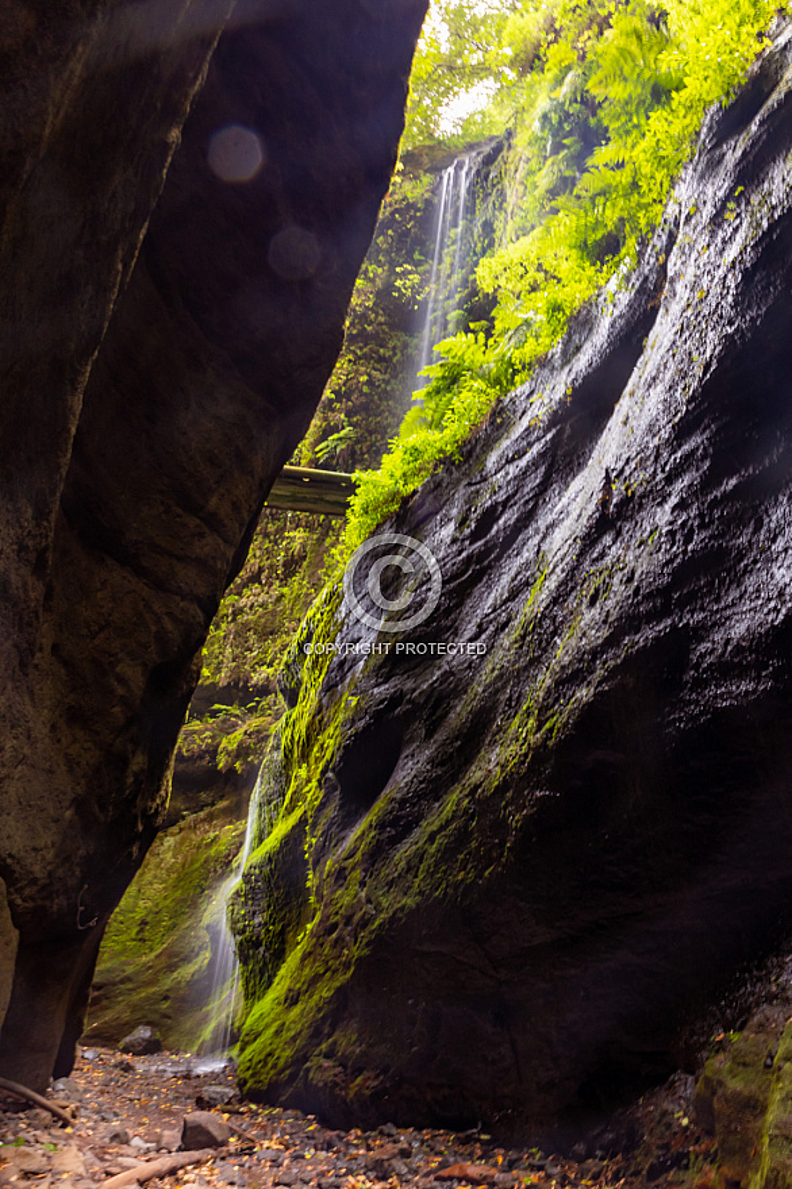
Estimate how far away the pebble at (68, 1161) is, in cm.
354.3
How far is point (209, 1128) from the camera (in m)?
4.242
